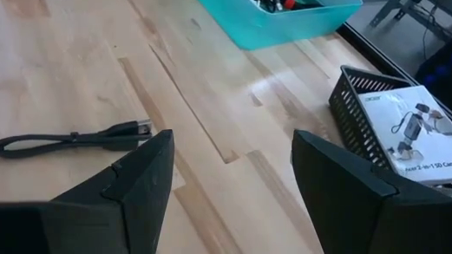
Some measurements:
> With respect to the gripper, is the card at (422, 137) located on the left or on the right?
The answer is right.
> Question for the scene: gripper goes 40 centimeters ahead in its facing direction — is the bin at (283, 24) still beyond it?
No.
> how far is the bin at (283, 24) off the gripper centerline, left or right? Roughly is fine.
Around 9 centimeters to the right.
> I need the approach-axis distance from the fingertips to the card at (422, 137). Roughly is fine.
Still 17 centimeters.
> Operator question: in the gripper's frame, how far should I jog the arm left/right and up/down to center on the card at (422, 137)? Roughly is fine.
The gripper should go 21 centimeters to the right and 9 centimeters down.
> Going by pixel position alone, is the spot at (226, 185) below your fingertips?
Yes.
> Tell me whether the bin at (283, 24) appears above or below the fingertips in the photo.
In the photo, the bin at (283, 24) is above the fingertips.
